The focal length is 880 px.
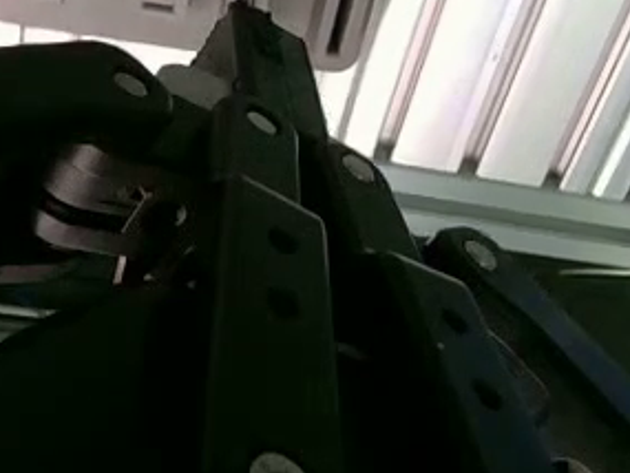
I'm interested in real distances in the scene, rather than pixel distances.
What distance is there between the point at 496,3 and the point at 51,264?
11.00 inches

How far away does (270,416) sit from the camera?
79 millimetres

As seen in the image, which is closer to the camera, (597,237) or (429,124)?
(429,124)

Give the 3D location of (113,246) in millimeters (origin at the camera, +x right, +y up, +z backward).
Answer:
(-27, -1, -115)

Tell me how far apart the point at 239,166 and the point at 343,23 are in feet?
0.741

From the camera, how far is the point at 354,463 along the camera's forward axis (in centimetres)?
8.9

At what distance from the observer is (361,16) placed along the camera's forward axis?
12.67 inches

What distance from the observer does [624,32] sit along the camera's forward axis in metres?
0.368

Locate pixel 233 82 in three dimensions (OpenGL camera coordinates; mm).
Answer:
(-13, 25, -141)

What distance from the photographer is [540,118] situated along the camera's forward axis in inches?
15.36

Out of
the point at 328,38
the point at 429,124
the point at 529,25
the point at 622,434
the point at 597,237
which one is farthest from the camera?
the point at 597,237

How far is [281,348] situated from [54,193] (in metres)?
0.042

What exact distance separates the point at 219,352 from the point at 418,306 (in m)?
0.029

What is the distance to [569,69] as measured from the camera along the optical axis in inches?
14.80

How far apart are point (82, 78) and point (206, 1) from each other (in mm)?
236

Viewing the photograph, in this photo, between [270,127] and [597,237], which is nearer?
[270,127]

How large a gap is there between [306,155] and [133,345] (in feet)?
0.171

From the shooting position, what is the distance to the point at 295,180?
0.119 m

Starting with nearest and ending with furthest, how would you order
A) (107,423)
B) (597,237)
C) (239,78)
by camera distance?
(107,423)
(239,78)
(597,237)

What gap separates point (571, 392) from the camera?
0.378 feet

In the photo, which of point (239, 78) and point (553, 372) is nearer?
point (553, 372)

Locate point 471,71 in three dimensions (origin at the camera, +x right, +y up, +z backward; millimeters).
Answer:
(65, 69, -373)

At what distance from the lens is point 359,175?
0.128 m
